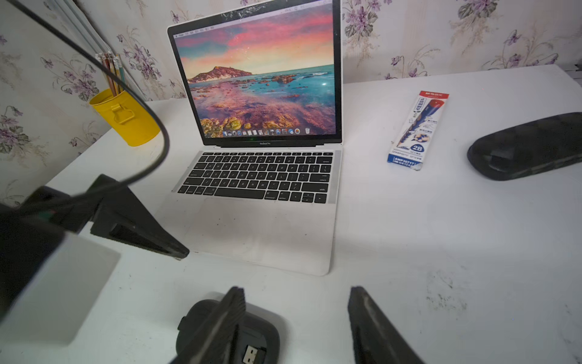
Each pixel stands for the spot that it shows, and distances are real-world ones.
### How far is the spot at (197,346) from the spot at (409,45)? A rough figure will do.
Around 583 millimetres.

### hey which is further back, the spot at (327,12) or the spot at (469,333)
The spot at (327,12).

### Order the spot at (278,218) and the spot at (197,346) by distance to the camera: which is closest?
The spot at (197,346).

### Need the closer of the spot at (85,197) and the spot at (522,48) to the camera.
The spot at (85,197).

